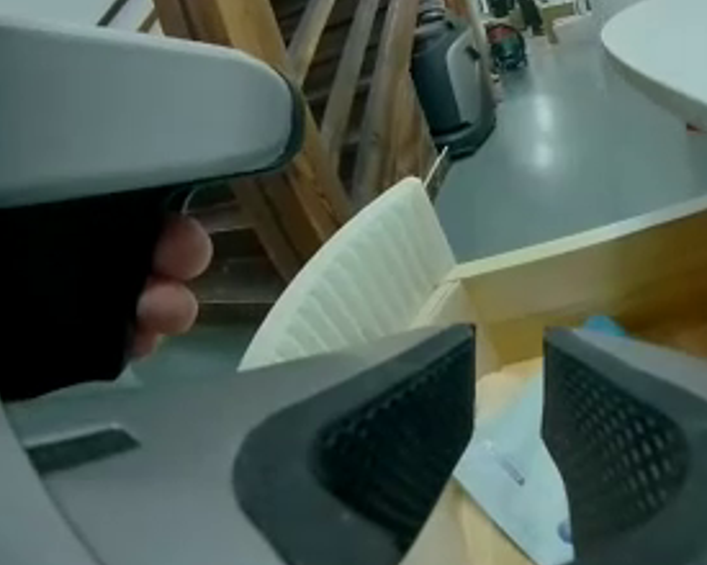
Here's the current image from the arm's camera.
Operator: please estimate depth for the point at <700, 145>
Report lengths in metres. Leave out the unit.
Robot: 1.06
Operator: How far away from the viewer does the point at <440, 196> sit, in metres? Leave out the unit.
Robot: 1.92
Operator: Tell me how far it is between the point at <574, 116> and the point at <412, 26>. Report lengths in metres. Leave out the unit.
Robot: 1.09
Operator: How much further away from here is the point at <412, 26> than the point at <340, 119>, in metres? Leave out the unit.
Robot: 0.62
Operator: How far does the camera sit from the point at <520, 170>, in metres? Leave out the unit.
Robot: 1.70
